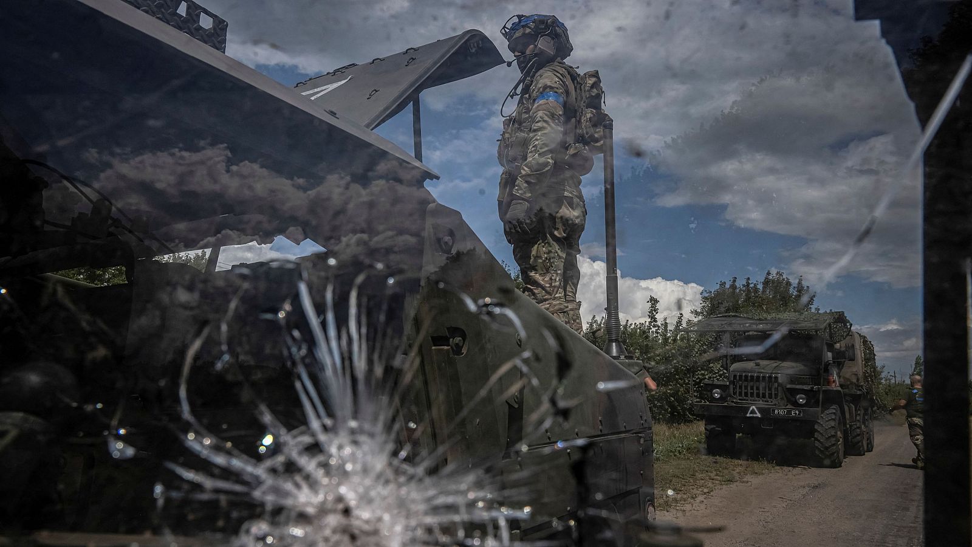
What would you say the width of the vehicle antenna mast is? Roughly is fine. 4 centimetres
